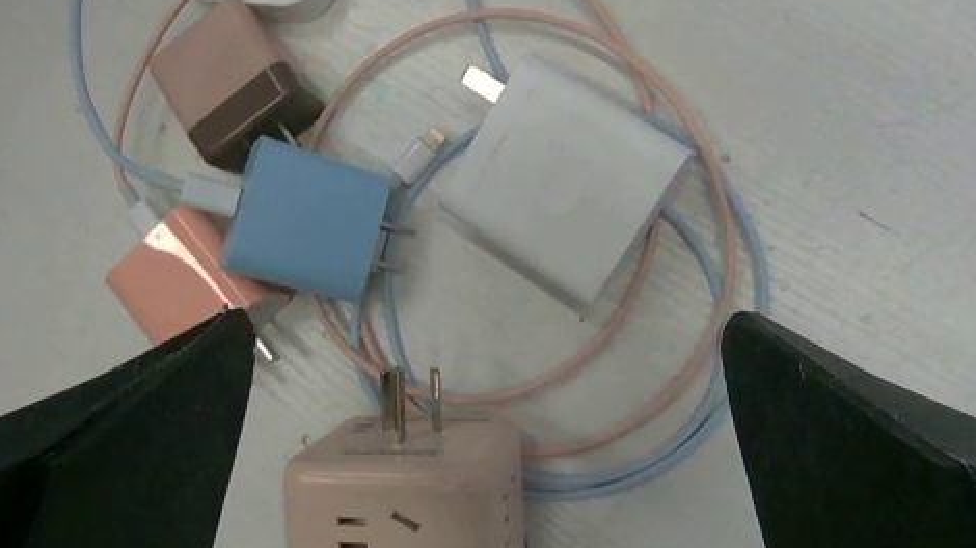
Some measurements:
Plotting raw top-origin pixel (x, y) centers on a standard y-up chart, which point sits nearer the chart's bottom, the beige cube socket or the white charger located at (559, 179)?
the white charger
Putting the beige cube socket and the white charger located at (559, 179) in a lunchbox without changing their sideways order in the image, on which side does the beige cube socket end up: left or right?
left
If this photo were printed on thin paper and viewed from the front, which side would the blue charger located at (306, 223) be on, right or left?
left
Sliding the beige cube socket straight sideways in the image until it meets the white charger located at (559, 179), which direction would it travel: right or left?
right
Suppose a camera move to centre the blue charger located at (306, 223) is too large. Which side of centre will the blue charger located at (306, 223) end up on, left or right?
right
